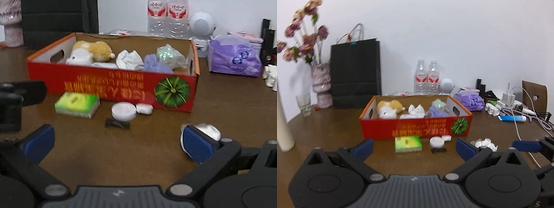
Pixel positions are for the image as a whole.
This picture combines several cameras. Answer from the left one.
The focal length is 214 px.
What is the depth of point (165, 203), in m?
0.05
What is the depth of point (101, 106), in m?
0.38
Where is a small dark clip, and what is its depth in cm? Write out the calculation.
Position in the image: (117, 123)
Edge pixels: (105, 122), (130, 124)
Apparent size = sqrt((130 - 105)^2 + (124 - 122)^2) = 25 px
Real size: about 3.9 cm
Distance = focal length * real size / apparent size = 214 * 3.9 / 25 = 33.4 cm
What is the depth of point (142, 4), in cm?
67.0
